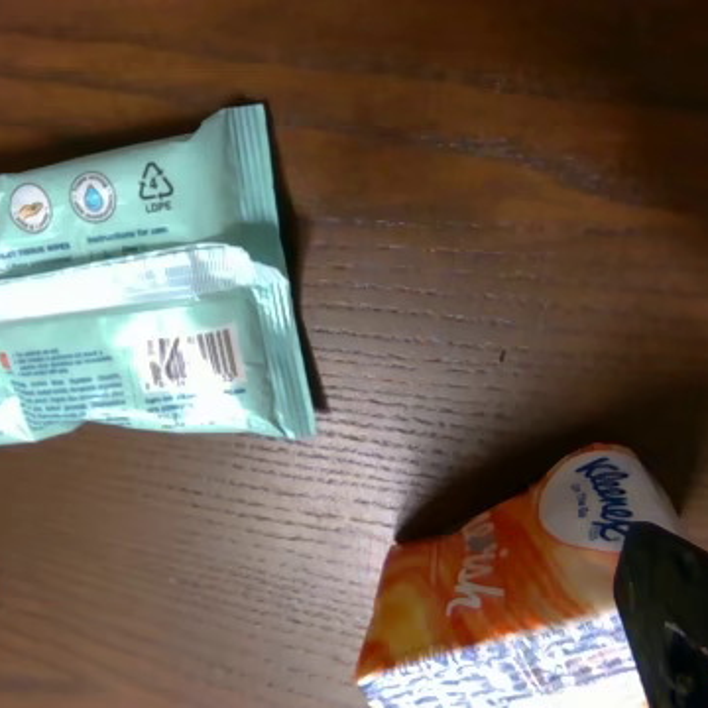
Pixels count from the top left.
Q: Relative to the gripper's current aim, how far over and up or down is the orange pocket tissue pack? A rough figure will do. Answer in a sentence.
A: Aligning the claw with the orange pocket tissue pack in the end effector's frame takes 4 cm right and 3 cm down.
Q: How much left-right adjustment before the fingers are lined up with the teal packet at 144,341? A rough figure will do. Answer in a sentence.
A: The lateral offset of the teal packet at 144,341 from the gripper fingertips is 4 cm left.
Q: The barcode at 197,356 sits on which side of the fingers, left or right? Answer in a sentence.
A: Relative to the gripper, the barcode at 197,356 is on the left.
Q: tcp to the orange pocket tissue pack along the approach axis, how far
A rough figure will do. Answer in a sentence.
A: The axial distance from the jaws to the orange pocket tissue pack is 2 cm.
